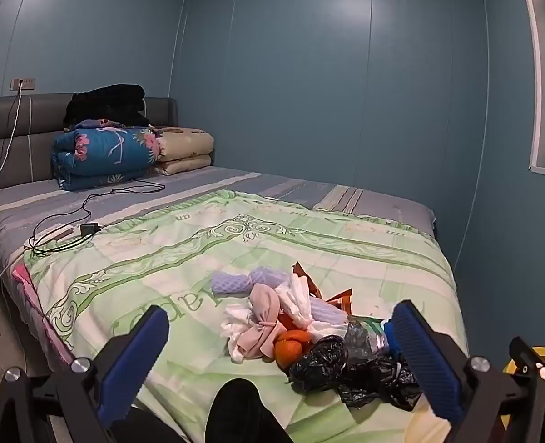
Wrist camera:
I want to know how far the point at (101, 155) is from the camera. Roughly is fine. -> 128 cm
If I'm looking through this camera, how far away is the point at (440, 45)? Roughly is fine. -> 135 cm
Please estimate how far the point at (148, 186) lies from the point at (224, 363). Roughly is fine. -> 137 cm
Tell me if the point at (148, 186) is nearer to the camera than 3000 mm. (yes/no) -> yes
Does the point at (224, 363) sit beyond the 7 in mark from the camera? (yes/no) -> yes
